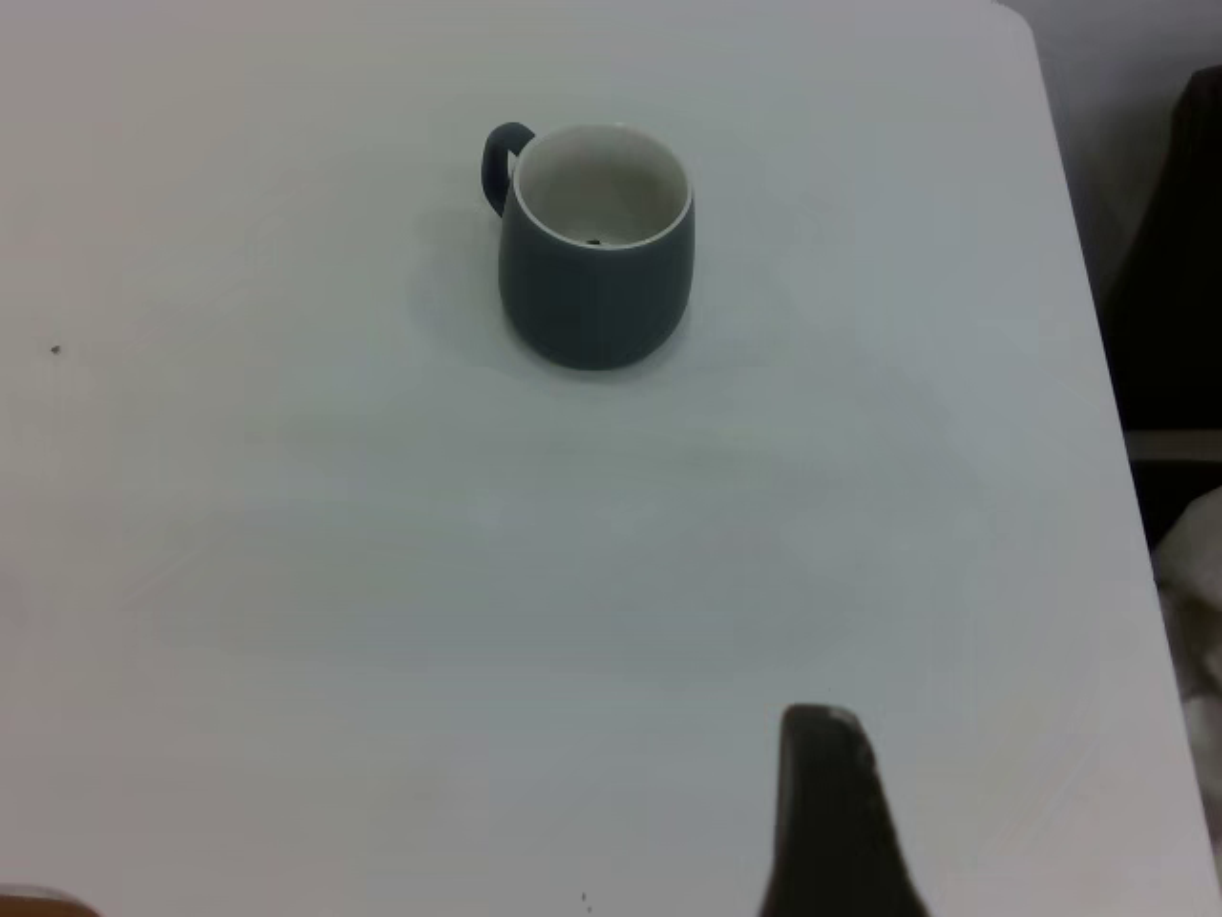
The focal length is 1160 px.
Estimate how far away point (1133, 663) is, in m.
0.51
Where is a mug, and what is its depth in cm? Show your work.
Location: (596, 199)
Opposite edges: (588, 125), (588, 367)
Span in the image = 367 - 125 = 242 px
Actual span: about 10.9 cm
Depth = focal length * actual span / span in the image = 1160 * 10.9 / 242 = 52.2 cm
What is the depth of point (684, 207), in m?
0.51
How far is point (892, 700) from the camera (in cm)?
49.0
